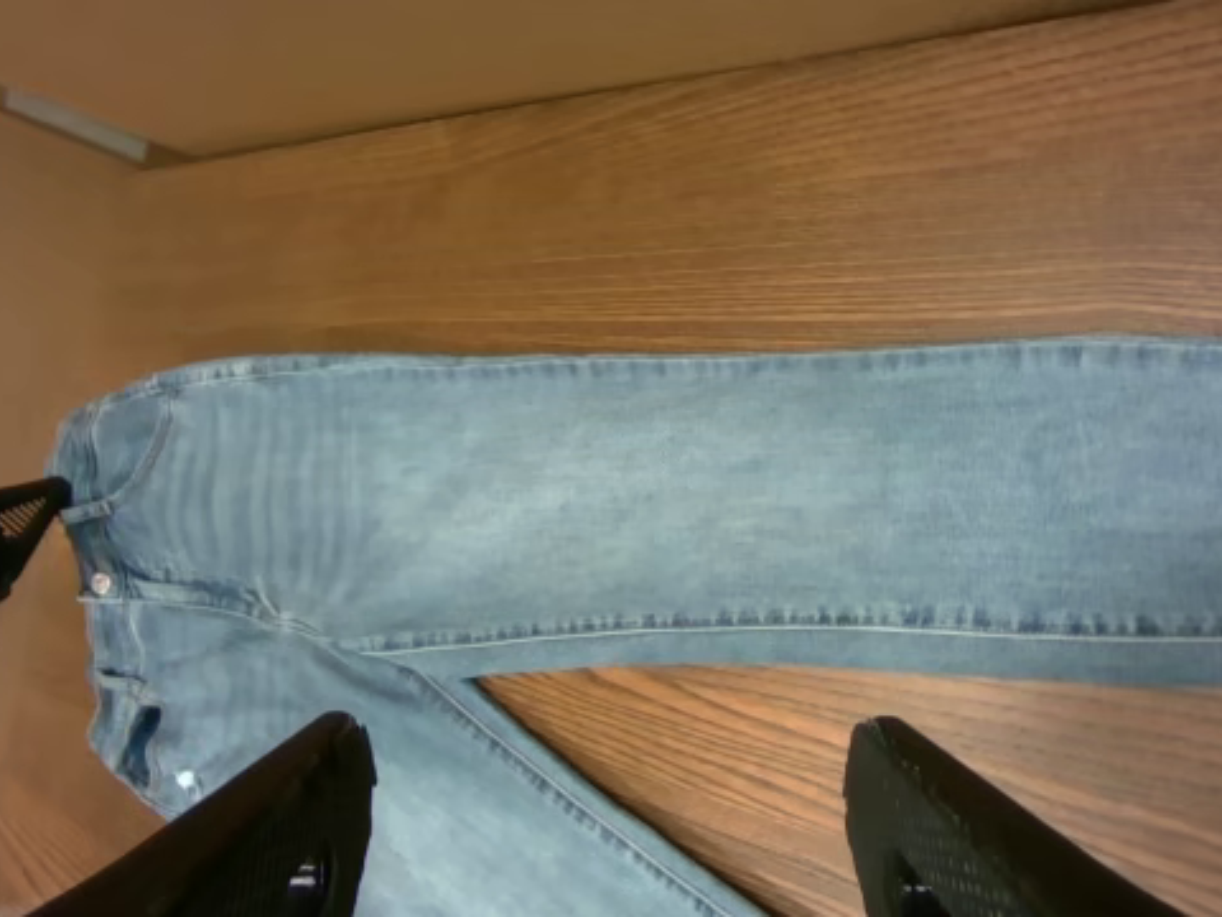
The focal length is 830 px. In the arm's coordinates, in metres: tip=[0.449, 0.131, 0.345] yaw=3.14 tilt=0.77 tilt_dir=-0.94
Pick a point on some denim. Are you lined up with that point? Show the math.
Denim: pixel (1108, 510)
Spot straight below the gripper: (979, 636)
Offset right in the image: about 0.059 m
Offset up in the image: about 0.058 m
Image right, in the arm's axes = (cos(yaw), sin(yaw)) = (cos(3.14), sin(3.14)) = (-1.000, 0.002)
Image up, in the arm's axes = (-sin(yaw), cos(yaw)) = (-0.002, -1.000)
Move = offset right * image right + offset up * image up = 0.059 * (-1.000, 0.002) + 0.058 * (-0.002, -1.000) = (-0.059, -0.058) m
New position = tip + move = (0.449, 0.131) + (-0.059, -0.058) = (0.390, 0.073) m
Length of the move = sqrt((-0.059)^2 + (-0.058)^2) = 0.083 m
Lined up (within 0.02 m)? 0.083 >= 0.02, so no
